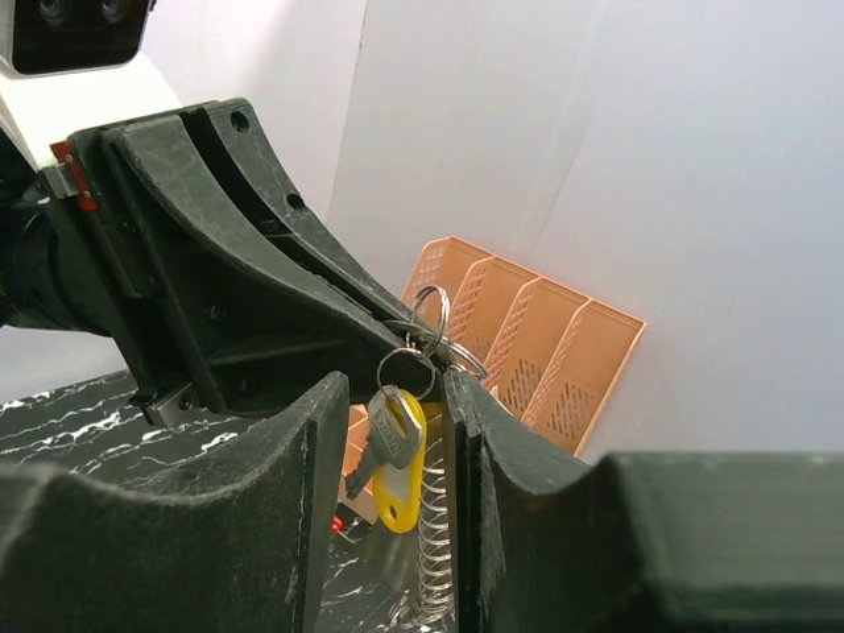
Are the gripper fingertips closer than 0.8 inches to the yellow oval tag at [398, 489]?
no
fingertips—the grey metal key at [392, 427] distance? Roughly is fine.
Around 2 centimetres, I'd say.
